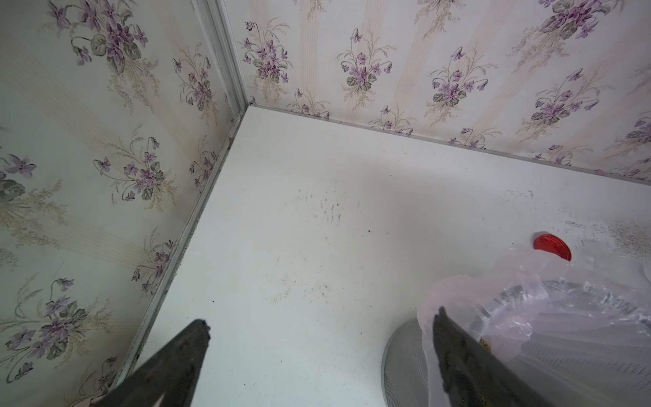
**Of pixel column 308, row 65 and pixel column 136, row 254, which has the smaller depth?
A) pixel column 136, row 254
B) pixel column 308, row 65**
A

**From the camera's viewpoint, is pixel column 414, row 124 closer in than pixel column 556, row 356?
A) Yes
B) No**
B

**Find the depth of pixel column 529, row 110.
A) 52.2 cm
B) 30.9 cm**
A

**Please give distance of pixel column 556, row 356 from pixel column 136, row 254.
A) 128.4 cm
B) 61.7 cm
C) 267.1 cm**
B

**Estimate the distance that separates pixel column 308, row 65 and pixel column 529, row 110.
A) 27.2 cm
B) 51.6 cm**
B

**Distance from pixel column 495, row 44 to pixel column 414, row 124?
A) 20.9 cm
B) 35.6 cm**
A

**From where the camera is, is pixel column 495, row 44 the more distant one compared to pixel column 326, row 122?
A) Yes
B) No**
B

